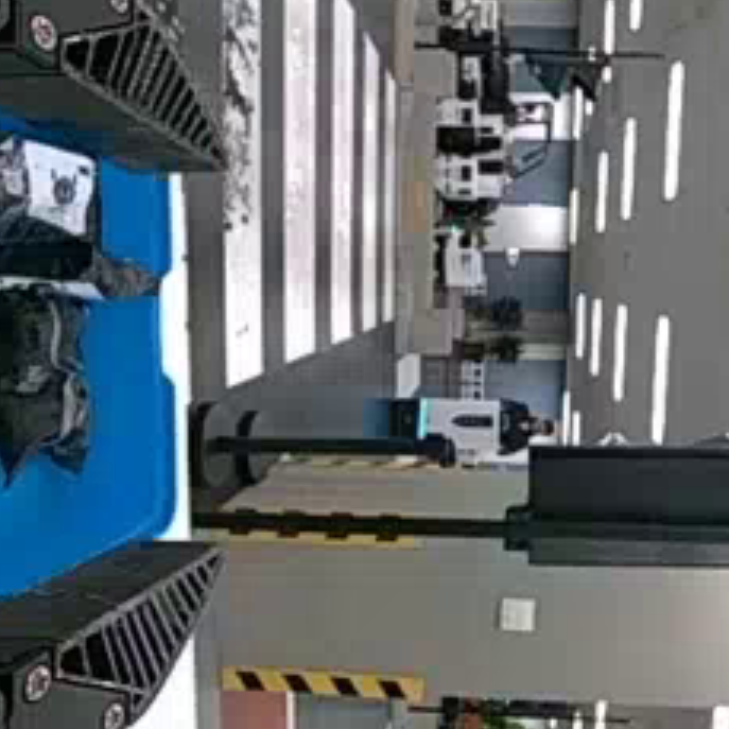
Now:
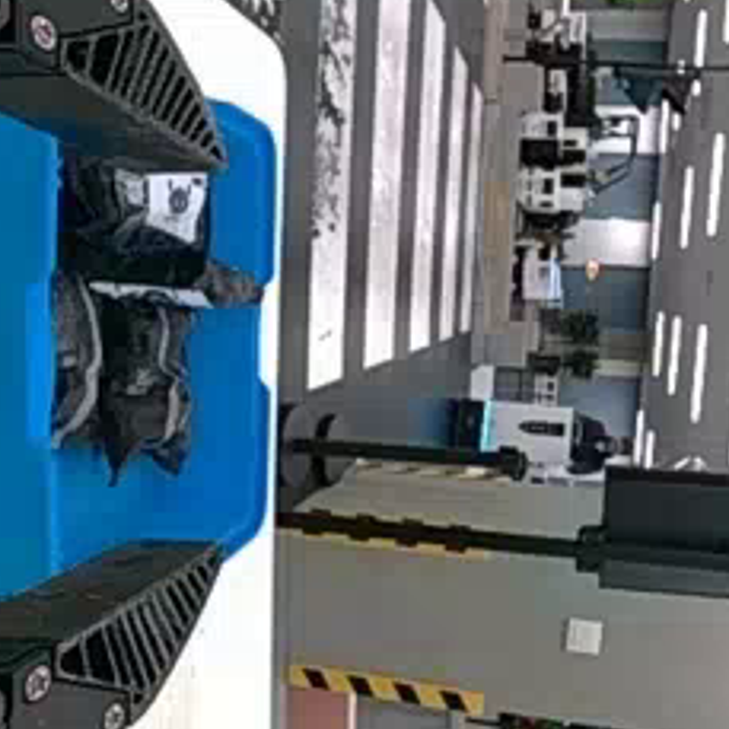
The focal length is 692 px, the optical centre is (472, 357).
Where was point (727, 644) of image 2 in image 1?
[653, 611]
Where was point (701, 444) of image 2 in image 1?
[624, 421]
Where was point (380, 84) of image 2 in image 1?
[289, 71]
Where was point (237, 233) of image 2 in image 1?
[131, 225]
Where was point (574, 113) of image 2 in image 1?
[489, 99]
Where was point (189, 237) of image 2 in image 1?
[77, 228]
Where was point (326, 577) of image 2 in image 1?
[256, 577]
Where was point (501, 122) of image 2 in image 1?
[416, 109]
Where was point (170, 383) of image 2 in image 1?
[64, 379]
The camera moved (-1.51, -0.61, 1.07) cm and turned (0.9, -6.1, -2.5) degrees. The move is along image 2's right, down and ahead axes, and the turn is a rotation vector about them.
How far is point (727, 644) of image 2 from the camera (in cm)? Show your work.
Same point in image 1: (653, 611)
Lens distortion: small
Without the rotation = (653, 611) rotated by (-0.9, 6.1, 2.5) degrees = (724, 642)
Parallax in x = 724 - 727 = -3 px, too small to triangulate
Depth ~ 248.8 cm
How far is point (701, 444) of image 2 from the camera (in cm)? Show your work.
Same point in image 1: (624, 421)
Lens distortion: small
Without the rotation = (624, 421) rotated by (-0.9, 6.1, 2.5) degrees = (700, 442)
Parallax in y = 442 - 444 = -2 px, too small to triangulate
Depth ~ 772.5 cm
